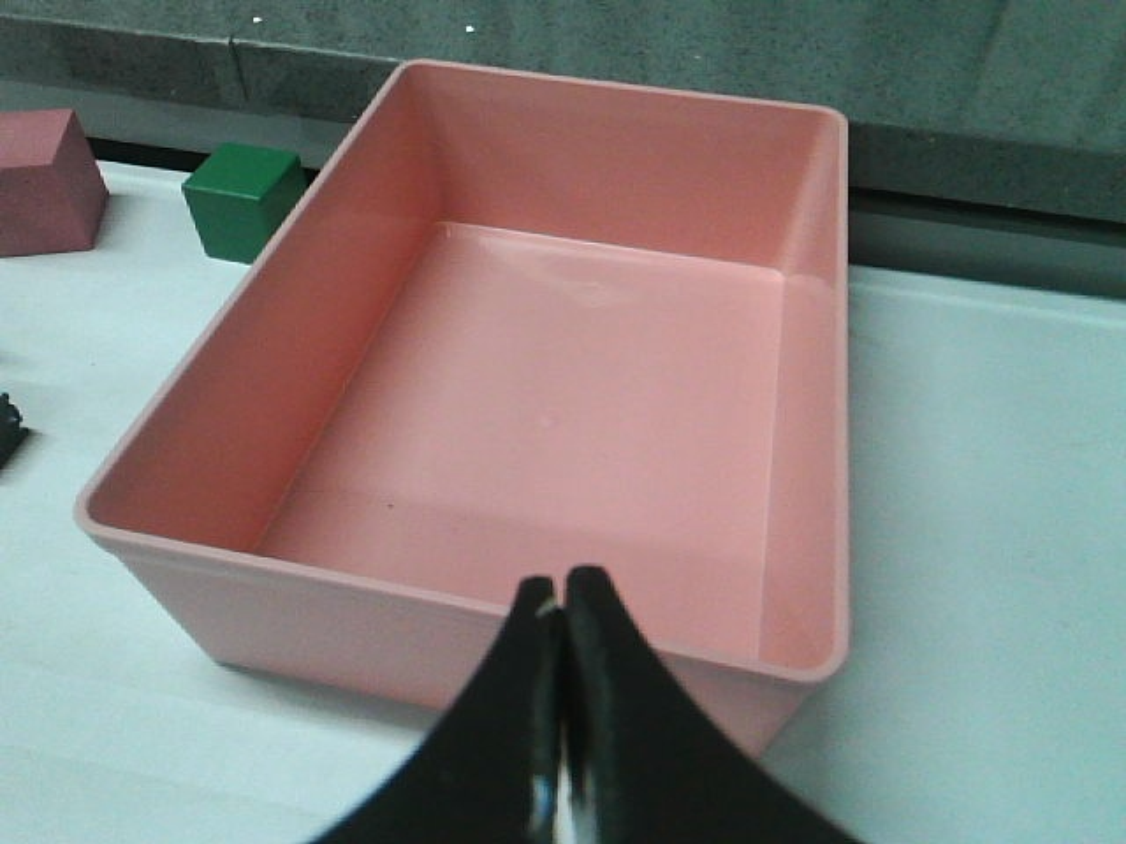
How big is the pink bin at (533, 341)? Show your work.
True size ~ 23.7 cm
Opposite edges: (185, 359), (844, 436)
Size in pixels = sqrt((844 - 185)**2 + (436 - 359)**2) = 663 px
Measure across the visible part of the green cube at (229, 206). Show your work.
True size ~ 6.7 cm
Opposite edges: (202, 243), (271, 150)
Size in pixels = sqrt((271 - 202)**2 + (243 - 150)**2) = 116 px
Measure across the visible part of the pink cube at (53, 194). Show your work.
True size ~ 8.2 cm
Opposite edges: (53, 109), (53, 252)
Size in pixels = 252 - 109 = 143 px
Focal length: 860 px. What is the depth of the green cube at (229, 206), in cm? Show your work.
Distance = focal length * true size / size in pixels = 860 * 6.7 / 116 = 49.7 cm
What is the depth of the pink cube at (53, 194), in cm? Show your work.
Distance = focal length * true size / size in pixels = 860 * 8.2 / 143 = 49.3 cm
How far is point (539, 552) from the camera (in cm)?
37.9
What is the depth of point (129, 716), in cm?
32.8
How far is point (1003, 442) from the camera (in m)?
0.43
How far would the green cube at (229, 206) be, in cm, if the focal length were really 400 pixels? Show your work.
Distance = focal length * true size / size in pixels = 400 * 6.7 / 116 = 23.1 cm
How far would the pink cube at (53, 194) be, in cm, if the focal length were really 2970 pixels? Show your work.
Distance = focal length * true size / size in pixels = 2970 * 8.2 / 143 = 170.3 cm
